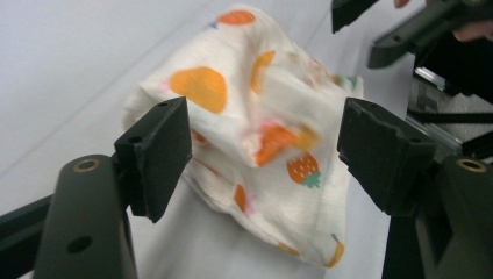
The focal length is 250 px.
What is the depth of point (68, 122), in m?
0.14
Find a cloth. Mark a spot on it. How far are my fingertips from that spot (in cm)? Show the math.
Where the fingertips would meet: pixel (257, 128), depth: about 10.8 cm
Cloth: pixel (265, 172), depth: about 15.2 cm
Ahead = object depth - fingertip depth = 15.2 - 10.8 = 4.4 cm
Right of the fingertips: about 0.7 cm
Down from the fingertips: about 2.5 cm
Straight-line distance = sqrt(ahead^2 + right^2 + down^2) = sqrt(4.4^2 + 0.7^2 + 2.5^2) = 5.1 cm
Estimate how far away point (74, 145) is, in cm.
13.5
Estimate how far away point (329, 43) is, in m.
0.24
